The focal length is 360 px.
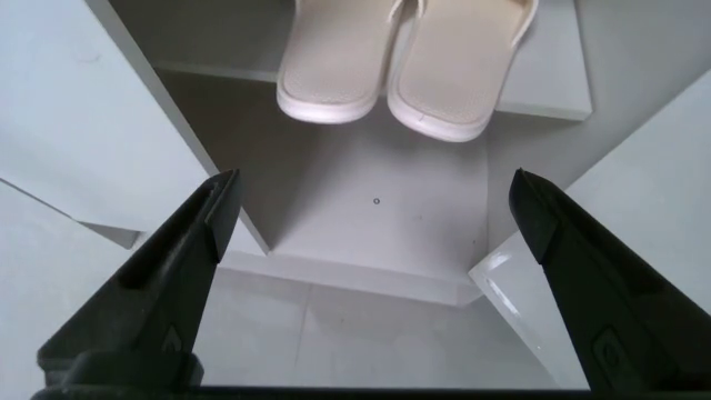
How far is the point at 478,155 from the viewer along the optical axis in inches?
17.05

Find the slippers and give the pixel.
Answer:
[406,61]
